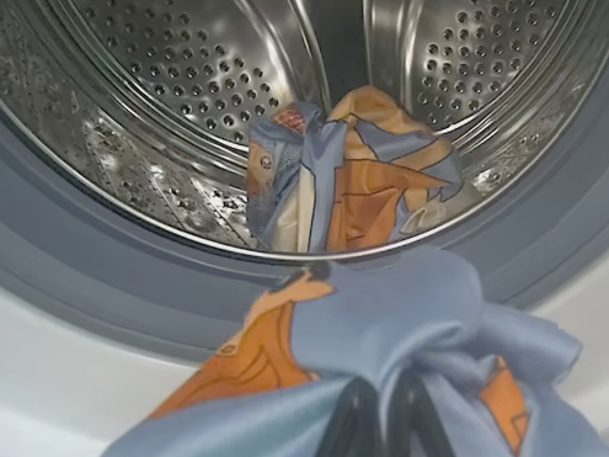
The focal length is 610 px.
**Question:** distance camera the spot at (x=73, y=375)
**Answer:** 11.1 inches

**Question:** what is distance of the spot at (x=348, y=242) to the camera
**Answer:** 15.3 inches

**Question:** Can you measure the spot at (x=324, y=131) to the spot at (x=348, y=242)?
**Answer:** 2.8 inches

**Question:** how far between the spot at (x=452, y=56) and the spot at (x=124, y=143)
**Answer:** 11.6 inches

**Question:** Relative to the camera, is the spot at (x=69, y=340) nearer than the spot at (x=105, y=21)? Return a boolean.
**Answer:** True

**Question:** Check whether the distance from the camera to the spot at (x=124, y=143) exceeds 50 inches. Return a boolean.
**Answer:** False

